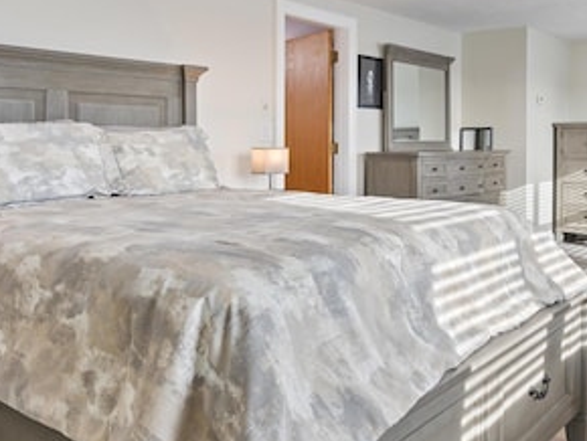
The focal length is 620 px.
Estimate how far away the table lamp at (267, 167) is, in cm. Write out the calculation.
Endpoints: (269, 147), (269, 190)
True size ≈ 28.5 cm
Size in the image = 190 - 147 = 43 px
Distance = focal length × true size / size in the image = 620 × 28.5 / 43 = 410.9 cm
